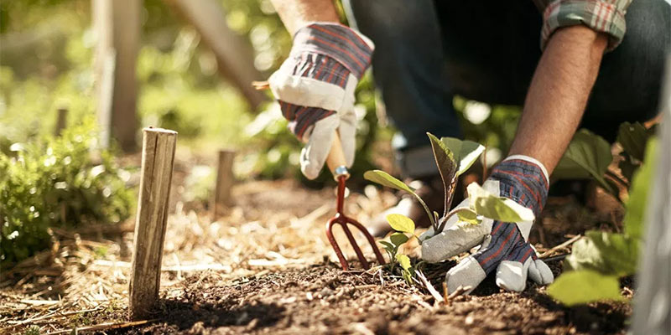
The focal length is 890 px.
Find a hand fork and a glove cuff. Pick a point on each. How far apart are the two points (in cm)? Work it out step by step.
Hand fork: at (340, 217), depth: about 116.4 cm
Glove cuff: at (335, 45), depth: about 120.3 cm
Gap across the image: about 23.1 cm
Depth gap = 120.3 - 116.4 = 3.9 cm
Total distance = sqrt(gap across the image^2 + depth gap^2) = sqrt(23.1^2 + 3.9^2) = 23.4 cm
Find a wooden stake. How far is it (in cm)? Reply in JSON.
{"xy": [150, 219], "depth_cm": 101.5}
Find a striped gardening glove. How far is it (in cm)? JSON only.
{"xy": [322, 90], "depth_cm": 117.7}
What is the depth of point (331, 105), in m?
1.191
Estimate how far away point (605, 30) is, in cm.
116.8
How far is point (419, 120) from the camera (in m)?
1.525
